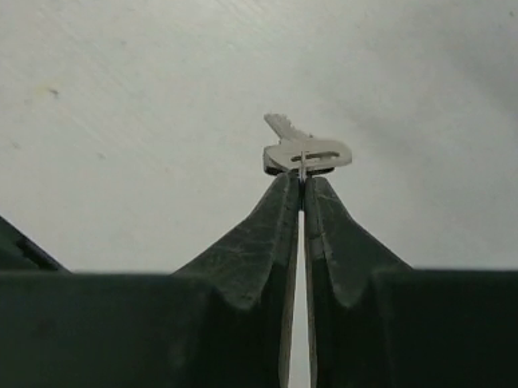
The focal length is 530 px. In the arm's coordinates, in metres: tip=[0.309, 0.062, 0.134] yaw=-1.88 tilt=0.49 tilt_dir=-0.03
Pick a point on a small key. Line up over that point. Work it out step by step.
Small key: pixel (301, 151)
Spot straight below the gripper: (344, 59)
Gap right in the picture ≈ -0.002 m
Gap up in the picture ≈ 0.007 m, after correcting for the viewing angle (in raw pixels, the point is below the landing spot)
Picture right, in the arm's axes = (cos(yaw), sin(yaw)) = (cos(-1.88), sin(-1.88)) = (-0.304, -0.953)
Picture up, in the arm's axes = (-sin(yaw), cos(yaw)) = (0.953, -0.304)
Move = gap right × picture right + gap up × picture up = -0.002 × (-0.304, -0.953) + 0.007 × (0.953, -0.304) = (0.007, 0.000) m
Goal = tip + move = (0.309, 0.062) + (0.007, 0.000) = (0.316, 0.062) m
Length of the move = √(0.007² + 0.000²) = 0.007 m
Lined up already (within 0.02 m)? 0.007 < 0.02, so yes
